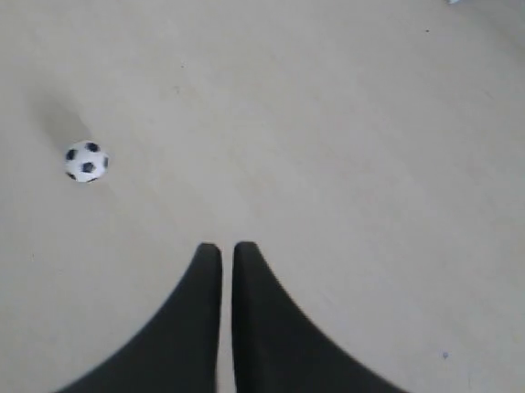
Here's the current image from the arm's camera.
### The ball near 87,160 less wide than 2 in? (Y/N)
Y

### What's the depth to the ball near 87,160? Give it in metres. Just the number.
0.399

